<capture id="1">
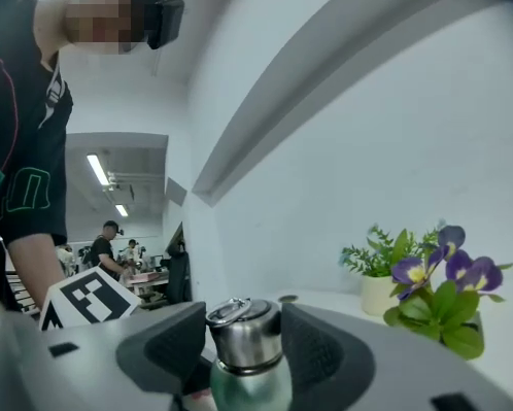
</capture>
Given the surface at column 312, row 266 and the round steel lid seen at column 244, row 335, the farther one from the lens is the surface at column 312, row 266.
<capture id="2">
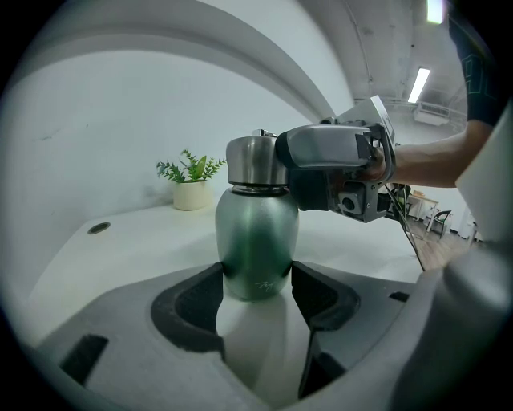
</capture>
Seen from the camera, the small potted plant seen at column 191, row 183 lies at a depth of 316 millimetres.
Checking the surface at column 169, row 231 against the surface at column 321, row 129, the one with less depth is the surface at column 321, row 129.
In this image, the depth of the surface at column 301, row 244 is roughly 200 millimetres.
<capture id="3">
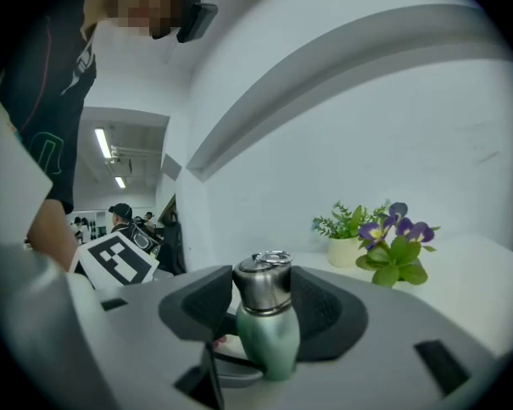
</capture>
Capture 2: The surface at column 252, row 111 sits 501 millimetres from the camera.
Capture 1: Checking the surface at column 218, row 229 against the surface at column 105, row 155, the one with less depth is the surface at column 218, row 229.
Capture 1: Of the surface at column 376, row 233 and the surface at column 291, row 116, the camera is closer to the surface at column 376, row 233.
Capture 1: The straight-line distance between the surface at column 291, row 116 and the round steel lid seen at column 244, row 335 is 676 millimetres.
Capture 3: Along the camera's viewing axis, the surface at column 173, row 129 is 1123 millimetres out.
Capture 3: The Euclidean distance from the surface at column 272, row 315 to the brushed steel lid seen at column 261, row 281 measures 39 millimetres.
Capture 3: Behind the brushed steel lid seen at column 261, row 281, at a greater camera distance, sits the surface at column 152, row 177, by 3522 millimetres.
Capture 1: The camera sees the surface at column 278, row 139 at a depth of 644 millimetres.
